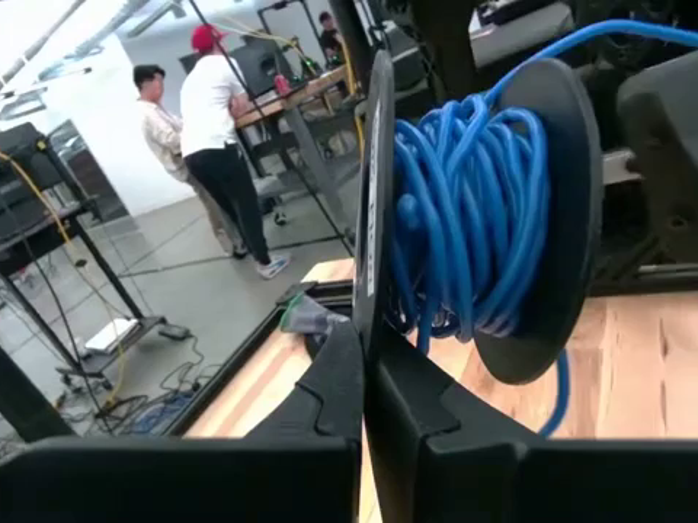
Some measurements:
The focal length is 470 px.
Depth estimate for pixel column 580, row 159, please. Give it in cm. No need to be exact. -> 10 cm.
Of pixel column 691, row 323 and pixel column 99, row 458, which one is farther from the camera? -> Pixel column 691, row 323.
Does pixel column 133, row 371 or pixel column 298, row 298 sit farther from the camera? -> Pixel column 133, row 371.
Calculate the distance from pixel column 29, row 175 to pixel column 580, row 159. Give it in cm. No need to be exact. -> 284 cm.
